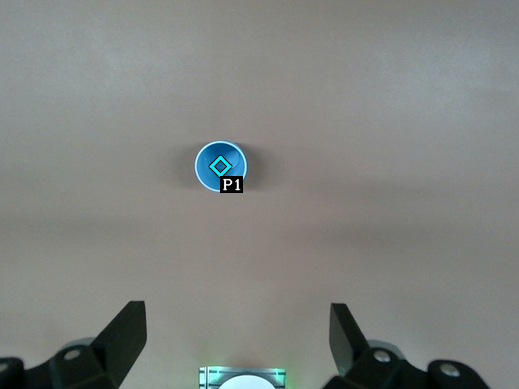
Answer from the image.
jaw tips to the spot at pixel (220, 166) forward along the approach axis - 42 cm.
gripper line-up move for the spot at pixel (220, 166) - Left: 6 cm; up: 6 cm.
